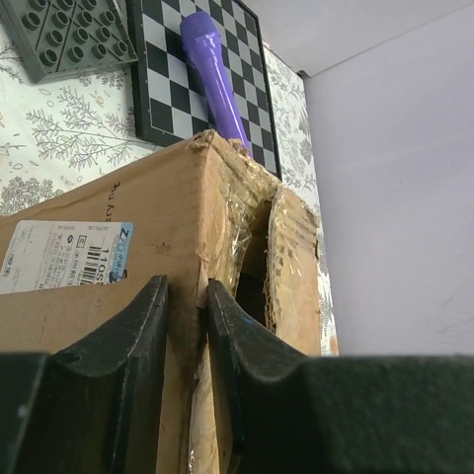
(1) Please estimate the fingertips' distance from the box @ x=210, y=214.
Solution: 30 mm
